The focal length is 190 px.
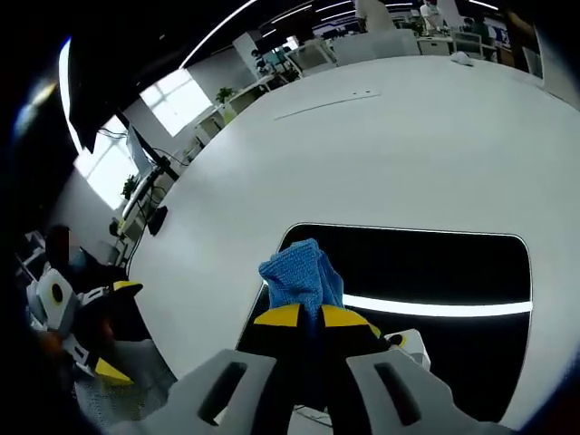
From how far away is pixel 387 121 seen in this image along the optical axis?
9.85 inches

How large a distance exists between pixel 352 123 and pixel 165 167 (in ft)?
2.95

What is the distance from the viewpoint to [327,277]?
119 millimetres

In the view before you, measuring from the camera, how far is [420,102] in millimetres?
250

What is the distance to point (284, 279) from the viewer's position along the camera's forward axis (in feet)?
0.38

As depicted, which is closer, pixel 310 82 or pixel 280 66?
pixel 310 82

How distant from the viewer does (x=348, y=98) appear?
37.3cm

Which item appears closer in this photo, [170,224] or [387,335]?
[387,335]

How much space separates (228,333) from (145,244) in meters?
0.48

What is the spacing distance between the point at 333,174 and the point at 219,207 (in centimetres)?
19.8

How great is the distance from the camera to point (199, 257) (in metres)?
0.25

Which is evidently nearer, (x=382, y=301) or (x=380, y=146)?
(x=382, y=301)

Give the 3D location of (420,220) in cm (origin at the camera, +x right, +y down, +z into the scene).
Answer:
(10.1, 0.1, 13.9)

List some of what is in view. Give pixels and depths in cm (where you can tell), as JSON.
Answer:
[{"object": "rectangular mirror", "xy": [426, 272]}, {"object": "crumpled blue cleaning cloth", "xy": [301, 276], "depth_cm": 11.3}]

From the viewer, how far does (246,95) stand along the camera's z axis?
10.687ft

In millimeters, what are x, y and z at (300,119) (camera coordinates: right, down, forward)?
(-1, -236, 404)

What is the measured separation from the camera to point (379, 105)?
0.30 metres

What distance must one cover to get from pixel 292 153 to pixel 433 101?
0.29 meters
